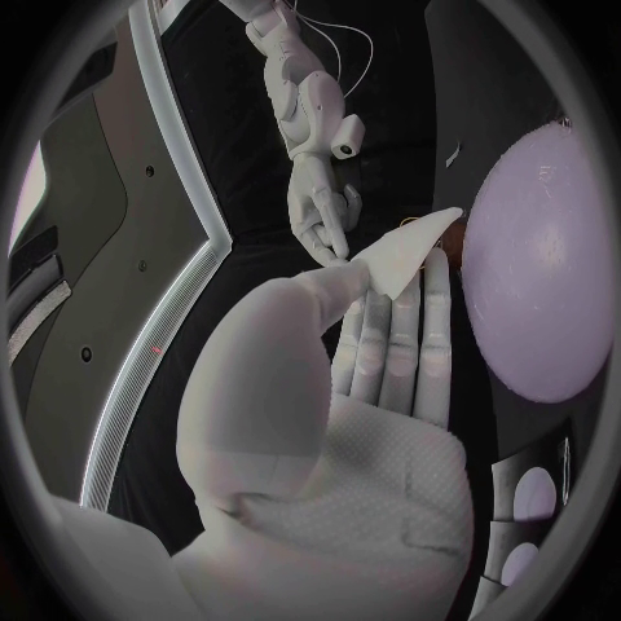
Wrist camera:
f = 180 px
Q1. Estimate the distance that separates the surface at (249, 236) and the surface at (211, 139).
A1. Approximately 31.6 inches

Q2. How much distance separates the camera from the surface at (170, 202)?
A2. Approximately 39.0 inches

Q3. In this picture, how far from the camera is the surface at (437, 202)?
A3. Approximately 17.7 inches

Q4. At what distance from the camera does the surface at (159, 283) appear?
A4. Approximately 40.3 inches

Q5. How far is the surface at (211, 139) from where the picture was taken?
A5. Approximately 40.1 inches

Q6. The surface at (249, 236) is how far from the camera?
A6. Approximately 62.4 inches

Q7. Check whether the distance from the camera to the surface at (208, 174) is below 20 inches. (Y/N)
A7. N

